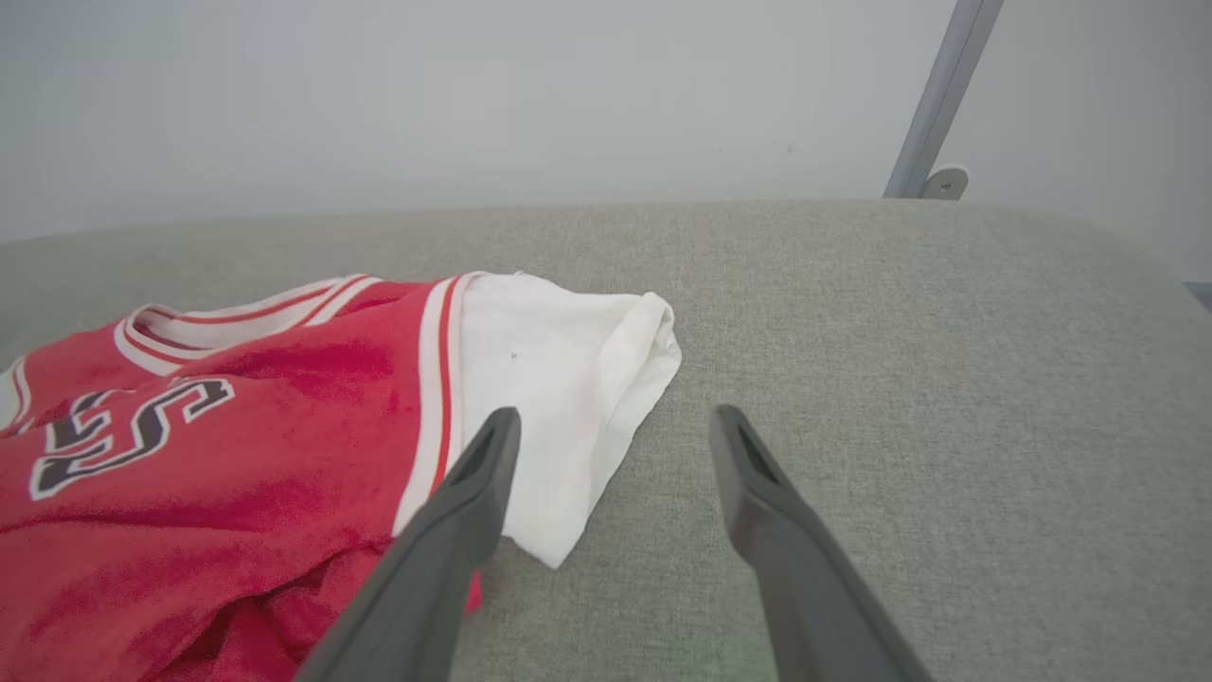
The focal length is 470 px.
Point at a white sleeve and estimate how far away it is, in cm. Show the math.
Location: (570, 358)
Opposite edges: (538, 558), (576, 293)
Size in the image = sqrt((576 - 538)**2 + (558 - 293)**2) = 268 px
Real size ~ 11.7 cm
Distance from the camera = focal length * real size / size in the image = 470 * 11.7 / 268 = 20.5 cm
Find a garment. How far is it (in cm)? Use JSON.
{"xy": [233, 439], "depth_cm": 17.9}
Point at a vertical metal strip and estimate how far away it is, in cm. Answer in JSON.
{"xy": [902, 183], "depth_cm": 47.4}
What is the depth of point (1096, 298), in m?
0.250
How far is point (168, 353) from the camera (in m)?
0.232
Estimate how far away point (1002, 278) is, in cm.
26.0
